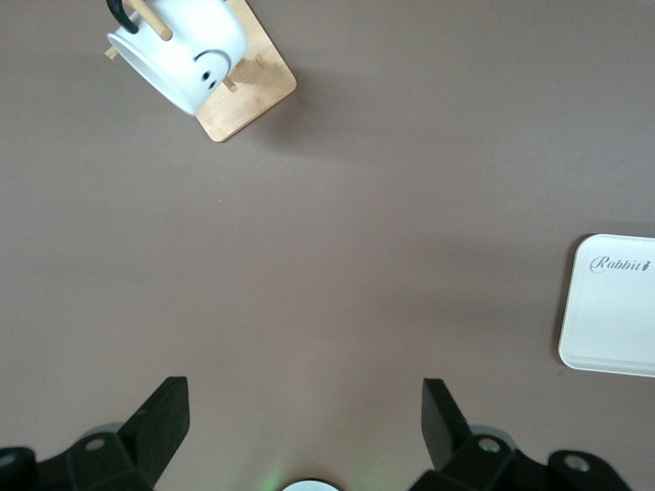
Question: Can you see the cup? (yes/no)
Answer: Yes.

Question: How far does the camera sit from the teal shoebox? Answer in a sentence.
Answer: I don't see a teal shoebox.

